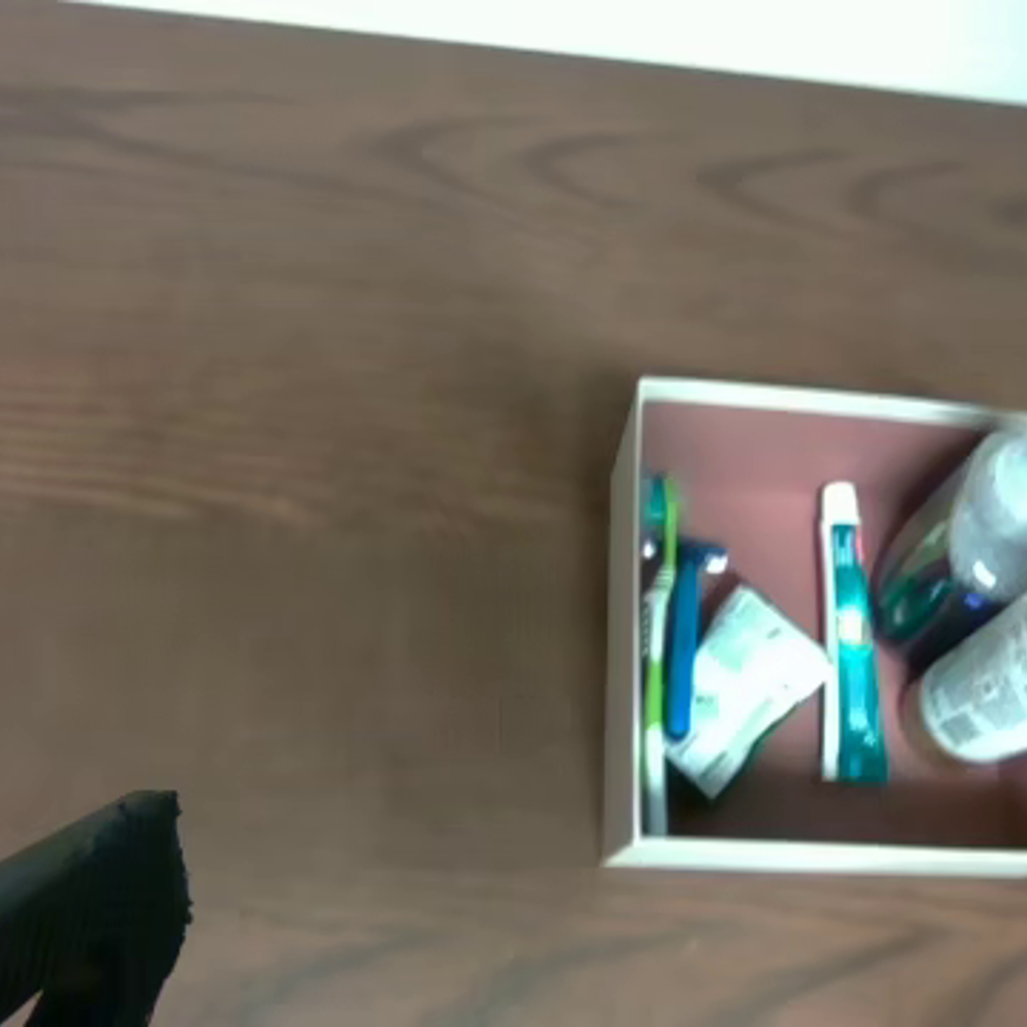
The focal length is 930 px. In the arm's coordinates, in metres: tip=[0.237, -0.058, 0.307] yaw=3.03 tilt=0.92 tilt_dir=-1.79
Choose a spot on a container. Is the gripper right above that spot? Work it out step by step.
Container: at (626, 617)
Where the gripper would land: (493, 940)
Error right in the image ≈ 0.044 m
Error up in the image ≈ 0.122 m
Image right, in the arm's axes = (cos(yaw), sin(yaw)) = (cos(3.03), sin(3.03)) = (-0.994, 0.111)
Image up, in the arm's axes = (-sin(yaw), cos(yaw)) = (-0.111, -0.994)
Move = error right × image right + error up × image up = 0.044 × (-0.994, 0.111) + 0.122 × (-0.111, -0.994) = (-0.057, -0.116) m
Goal = tip + move = (0.237, -0.058) + (-0.057, -0.116) = (0.180, -0.174) m
Length of the move = √((-0.057)² + (-0.116)²) = 0.129 m
Lined up (within 0.02 m)? 0.129 ≥ 0.02, so no
